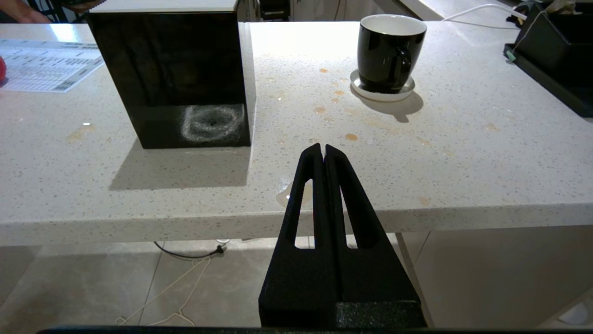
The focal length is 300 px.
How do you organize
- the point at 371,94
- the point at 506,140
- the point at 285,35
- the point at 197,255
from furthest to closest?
the point at 197,255
the point at 285,35
the point at 371,94
the point at 506,140

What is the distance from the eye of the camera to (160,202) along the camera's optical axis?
0.315 m

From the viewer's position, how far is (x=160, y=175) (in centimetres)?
34.7

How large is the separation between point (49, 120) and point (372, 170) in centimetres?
44.6

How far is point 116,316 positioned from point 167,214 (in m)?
1.059

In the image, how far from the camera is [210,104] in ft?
1.107

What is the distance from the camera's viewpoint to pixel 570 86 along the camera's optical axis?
49.8 cm

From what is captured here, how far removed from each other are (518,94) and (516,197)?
0.262 m

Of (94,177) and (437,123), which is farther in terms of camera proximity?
(437,123)

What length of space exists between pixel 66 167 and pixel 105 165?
4.5cm

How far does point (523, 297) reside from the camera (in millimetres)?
611

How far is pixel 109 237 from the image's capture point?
0.312 metres

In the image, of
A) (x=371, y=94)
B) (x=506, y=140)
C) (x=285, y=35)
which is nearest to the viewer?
(x=506, y=140)

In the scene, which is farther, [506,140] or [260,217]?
[506,140]

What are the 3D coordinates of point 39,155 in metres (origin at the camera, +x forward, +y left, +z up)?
(0.373, 0.308, 0.022)

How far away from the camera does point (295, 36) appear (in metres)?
0.692

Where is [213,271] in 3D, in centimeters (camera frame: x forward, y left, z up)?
(122.5, 31.4, -39.5)

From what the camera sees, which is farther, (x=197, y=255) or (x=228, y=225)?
(x=197, y=255)

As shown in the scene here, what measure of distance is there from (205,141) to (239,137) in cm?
4.2

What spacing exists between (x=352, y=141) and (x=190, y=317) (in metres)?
1.004

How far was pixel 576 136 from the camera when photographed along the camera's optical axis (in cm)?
40.1

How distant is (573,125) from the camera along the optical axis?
42.0cm

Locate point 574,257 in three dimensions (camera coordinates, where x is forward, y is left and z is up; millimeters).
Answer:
(493, -467, -138)
